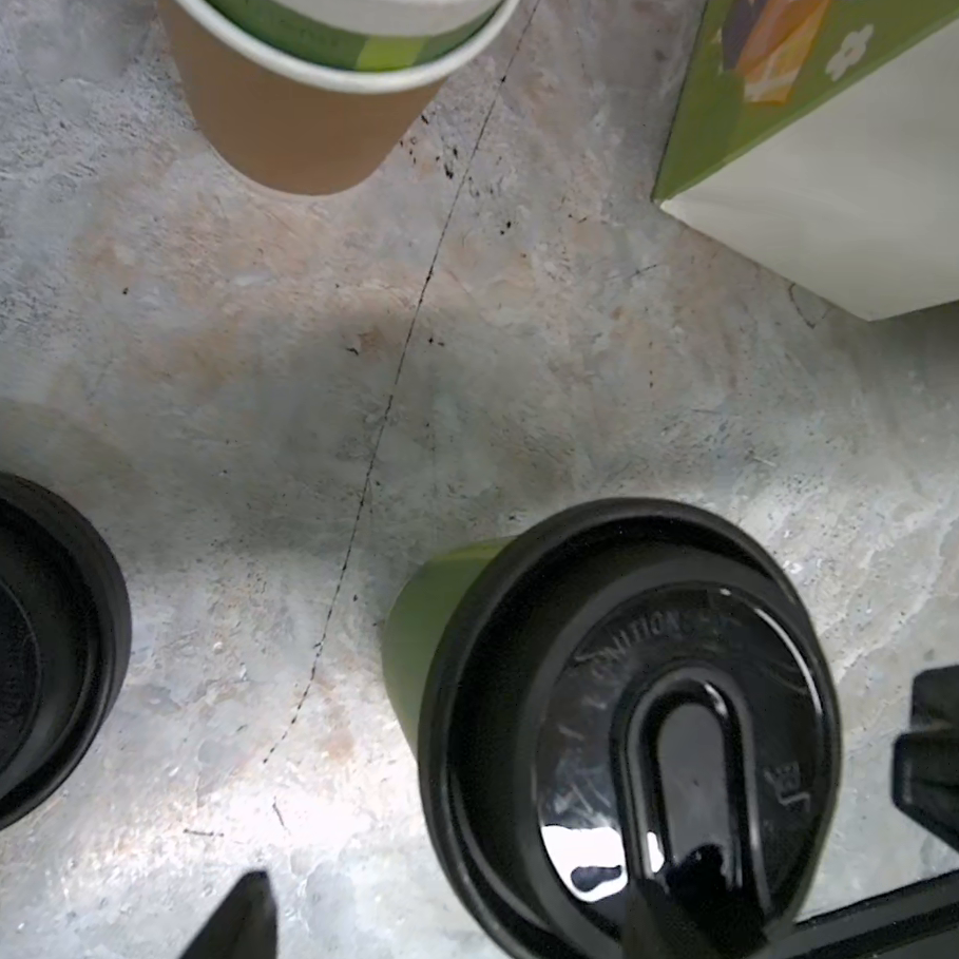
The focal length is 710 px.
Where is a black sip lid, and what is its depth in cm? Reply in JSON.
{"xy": [634, 726], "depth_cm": 12.2}
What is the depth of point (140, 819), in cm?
21.2
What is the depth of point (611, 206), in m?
0.26
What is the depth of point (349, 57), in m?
0.14
